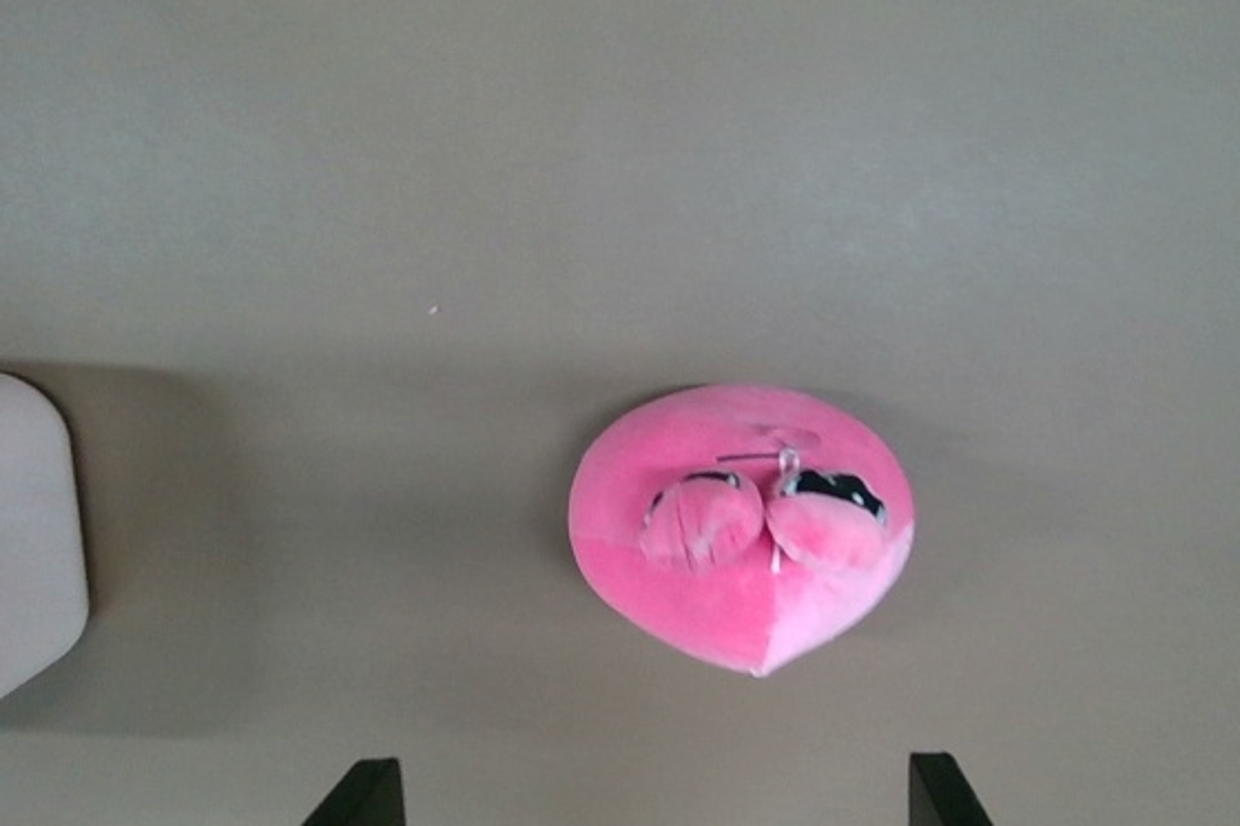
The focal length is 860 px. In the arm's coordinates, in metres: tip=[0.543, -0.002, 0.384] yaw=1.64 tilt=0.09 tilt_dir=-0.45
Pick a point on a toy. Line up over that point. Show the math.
Toy: at (740, 530)
Where the gripper would land: (704, 512)
Error right in the image ≈ 0.014 m
Error up in the image ≈ -0.010 m
Image right, in the arm's axes = (cos(yaw), sin(yaw)) = (cos(1.64), sin(1.64)) = (-0.069, 0.998)
Image up, in the arm's axes = (-sin(yaw), cos(yaw)) = (-0.998, -0.069)
Move = error right × image right + error up × image up = 0.014 × (-0.069, 0.998) + (-0.010) × (-0.998, -0.069) = (0.009, 0.015) m
New position = tip + move = (0.543, -0.002) + (0.009, 0.015) = (0.552, 0.013) m
Length of the move = √(0.009² + 0.015²) = 0.017 m
Already lined up (within 0.02 m)? 0.017 < 0.02, so yes
